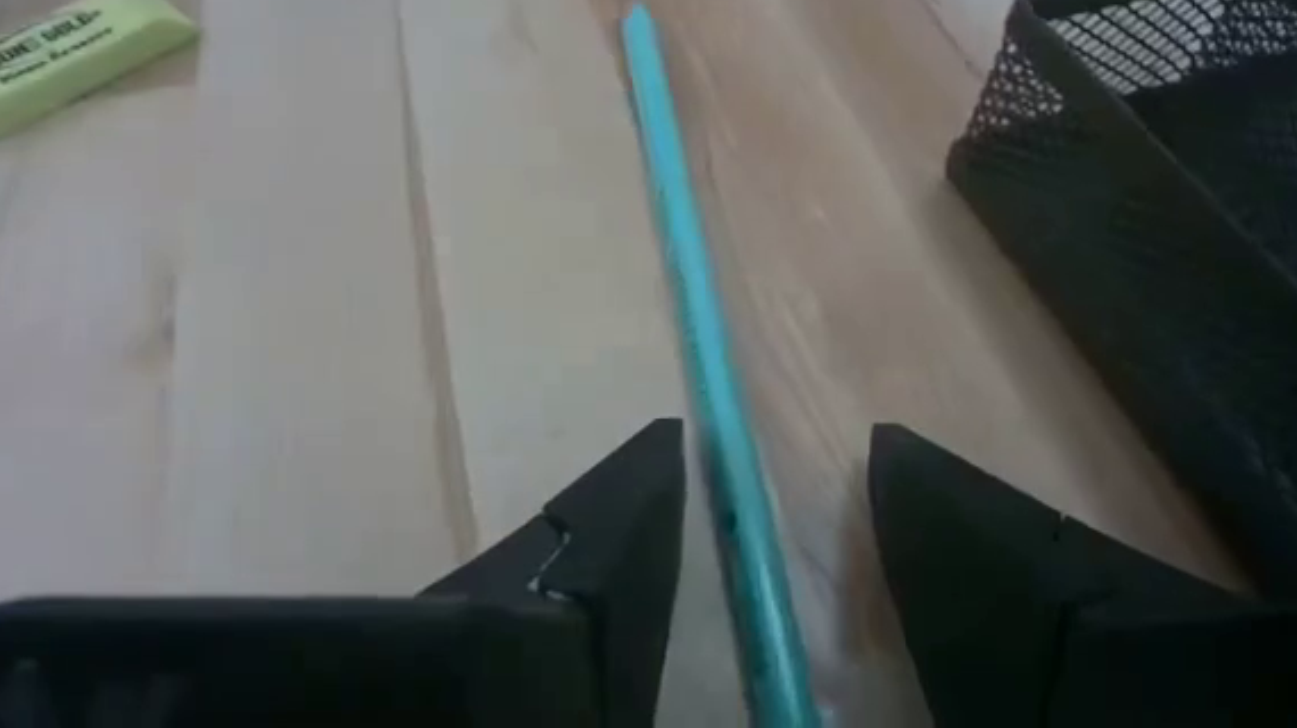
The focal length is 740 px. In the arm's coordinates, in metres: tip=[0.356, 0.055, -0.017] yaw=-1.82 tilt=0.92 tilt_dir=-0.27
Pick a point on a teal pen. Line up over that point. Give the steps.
Teal pen: at (767, 633)
Spot straight below the gripper: (776, 461)
Error right in the picture ≈ -0.003 m
Error up in the picture ≈ -0.025 m
Picture right, in the arm's axes = (cos(yaw), sin(yaw)) = (cos(-1.82), sin(-1.82)) = (-0.247, -0.969)
Picture up, in the arm's axes = (-sin(yaw), cos(yaw)) = (0.969, -0.247)
Move = error right · picture right + error up · picture up = -0.003 · (-0.247, -0.969) + (-0.025) · (0.969, -0.247) = (-0.023, 0.009) m
Target = tip + move = (0.356, 0.055) + (-0.023, 0.009) = (0.333, 0.064) m
Distance to move = √((-0.023)² + 0.009²) = 0.025 m
Already lined up (within 0.02 m)? 0.025 ≥ 0.02, so no
